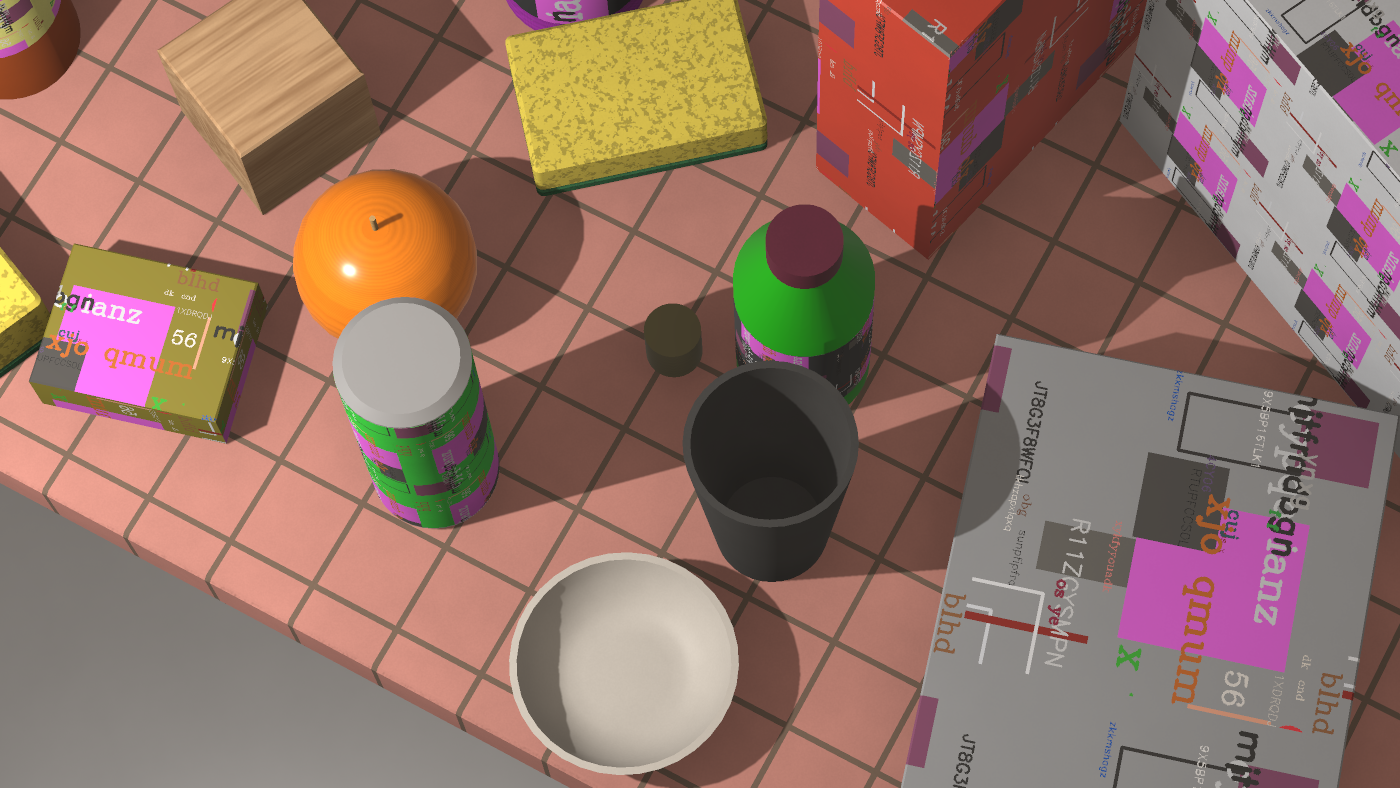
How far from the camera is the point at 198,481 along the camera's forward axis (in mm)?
1356

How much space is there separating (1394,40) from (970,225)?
240 millimetres

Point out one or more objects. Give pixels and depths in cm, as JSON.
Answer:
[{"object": "box", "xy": [149, 343], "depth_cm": 134.7}, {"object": "bottle", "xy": [806, 297], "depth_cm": 125.9}]

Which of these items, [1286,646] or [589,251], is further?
[589,251]

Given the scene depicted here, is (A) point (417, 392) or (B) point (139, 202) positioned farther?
(B) point (139, 202)

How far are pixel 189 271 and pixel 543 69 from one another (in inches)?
6.81

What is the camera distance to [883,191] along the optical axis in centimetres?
135.7

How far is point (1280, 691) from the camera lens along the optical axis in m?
1.253

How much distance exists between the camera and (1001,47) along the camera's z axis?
4.082ft

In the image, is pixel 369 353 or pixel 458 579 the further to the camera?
pixel 458 579

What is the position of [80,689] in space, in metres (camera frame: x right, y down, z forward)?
(-0.419, 0.200, 2.199)

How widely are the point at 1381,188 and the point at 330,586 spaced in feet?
1.491

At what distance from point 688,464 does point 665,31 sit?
0.775ft

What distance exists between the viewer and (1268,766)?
4.078ft

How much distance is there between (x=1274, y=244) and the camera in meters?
1.328

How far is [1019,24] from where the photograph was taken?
1242mm

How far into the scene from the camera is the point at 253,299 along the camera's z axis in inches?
53.30

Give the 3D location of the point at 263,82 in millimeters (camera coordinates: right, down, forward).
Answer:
(-181, -129, 1349)
